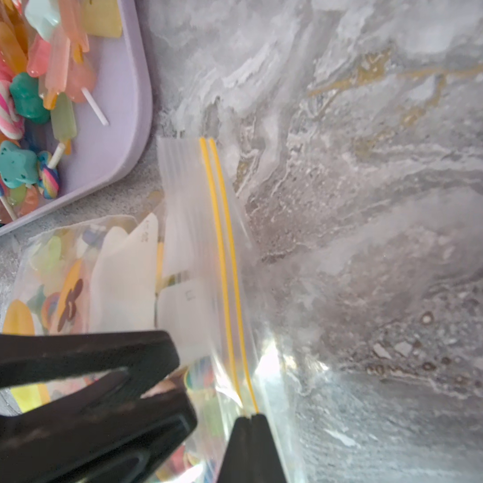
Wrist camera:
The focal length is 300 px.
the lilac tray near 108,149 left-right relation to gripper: Left.
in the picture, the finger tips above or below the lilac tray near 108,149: Below.
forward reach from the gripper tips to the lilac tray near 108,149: 0.10m.
